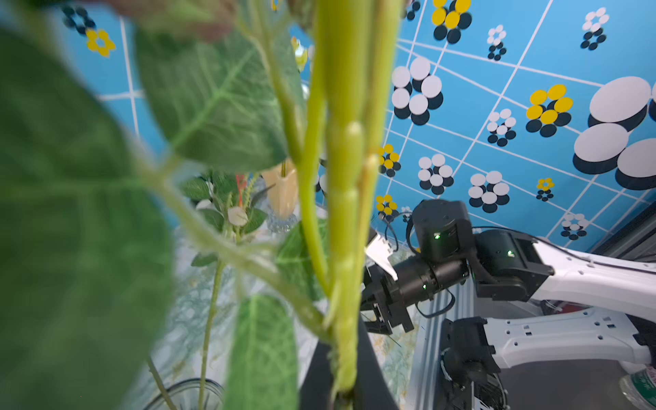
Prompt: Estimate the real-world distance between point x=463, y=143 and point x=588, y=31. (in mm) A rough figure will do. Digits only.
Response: 271

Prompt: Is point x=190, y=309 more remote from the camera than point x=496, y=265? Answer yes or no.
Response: Yes

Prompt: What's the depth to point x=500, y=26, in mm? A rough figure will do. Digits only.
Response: 458

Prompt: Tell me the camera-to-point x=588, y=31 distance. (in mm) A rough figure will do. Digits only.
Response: 410

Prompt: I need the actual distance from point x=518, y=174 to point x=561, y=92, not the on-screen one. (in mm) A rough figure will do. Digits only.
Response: 182

